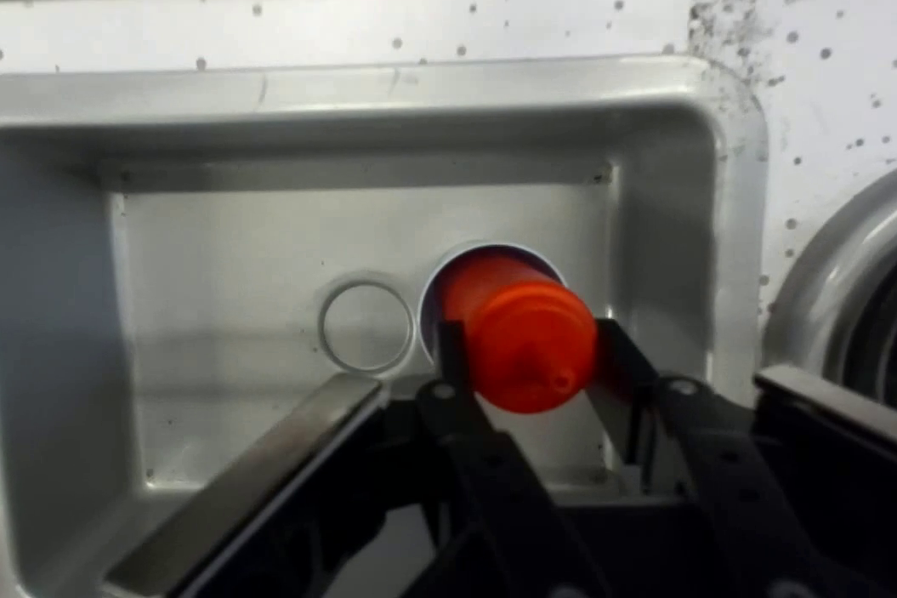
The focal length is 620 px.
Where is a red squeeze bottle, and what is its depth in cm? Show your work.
Location: (528, 320)
Endpoints: (466, 350), (580, 300)
Size in pixels = sqrt((580 - 466)^2 + (350 - 300)^2) = 124 px
Physical size: about 3.0 cm
Depth = focal length * physical size / size in pixels = 620 * 3.0 / 124 = 15.0 cm
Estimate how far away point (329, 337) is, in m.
0.271
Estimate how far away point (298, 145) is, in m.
0.246
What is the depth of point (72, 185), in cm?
24.0
